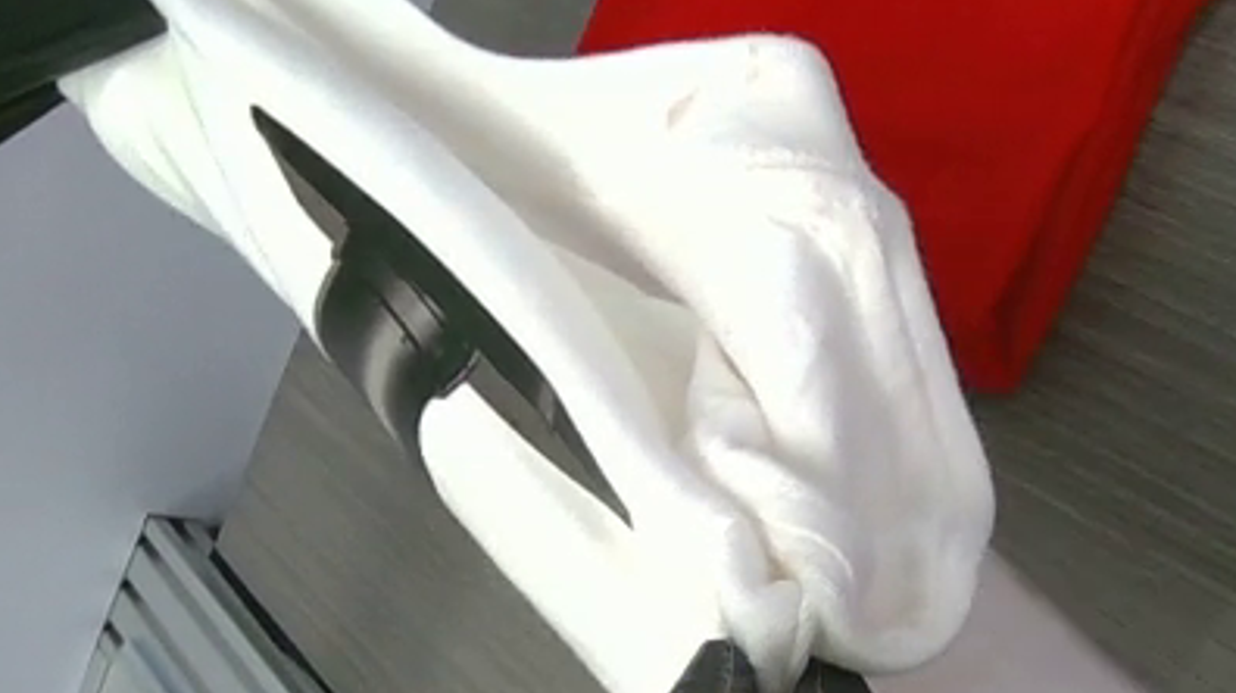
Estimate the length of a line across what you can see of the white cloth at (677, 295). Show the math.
Actual span ≈ 8.3 cm
Endpoints: (450, 506), (849, 138)
Apparent span = sqrt((849 - 450)^2 + (506 - 138)^2) = 543 px
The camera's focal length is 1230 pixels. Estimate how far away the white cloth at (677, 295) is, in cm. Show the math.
Distance = focal length * actual span / apparent span = 1230 * 8.3 / 543 = 18.8 cm
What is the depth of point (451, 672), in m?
0.533
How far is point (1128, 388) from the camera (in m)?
0.366
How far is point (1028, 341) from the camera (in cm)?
37.6
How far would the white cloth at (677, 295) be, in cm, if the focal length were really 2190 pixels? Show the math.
Distance = focal length * actual span / apparent span = 2190 * 8.3 / 543 = 33.5 cm
